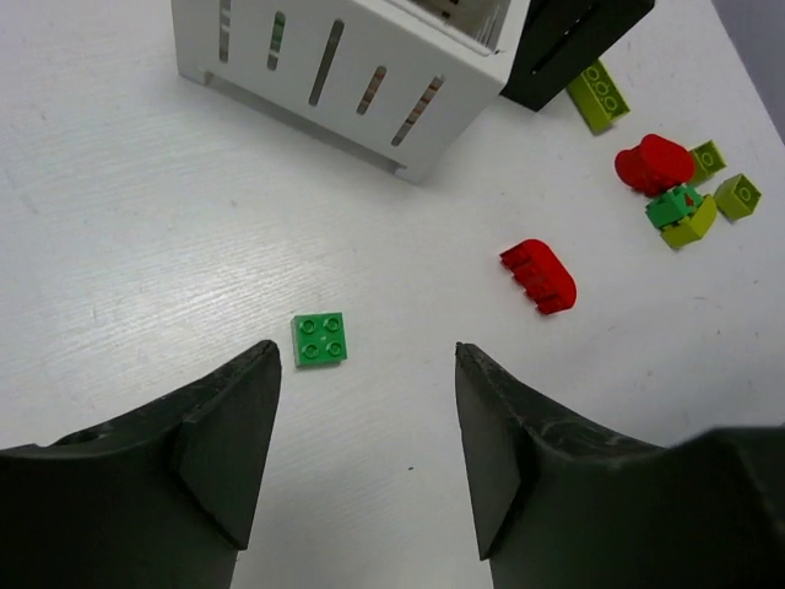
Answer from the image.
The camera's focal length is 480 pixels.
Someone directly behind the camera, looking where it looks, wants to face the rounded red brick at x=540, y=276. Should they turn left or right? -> Right.
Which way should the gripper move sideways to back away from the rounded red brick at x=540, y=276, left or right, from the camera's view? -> Left.
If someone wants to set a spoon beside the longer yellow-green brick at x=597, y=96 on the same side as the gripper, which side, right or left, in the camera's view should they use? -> Left.
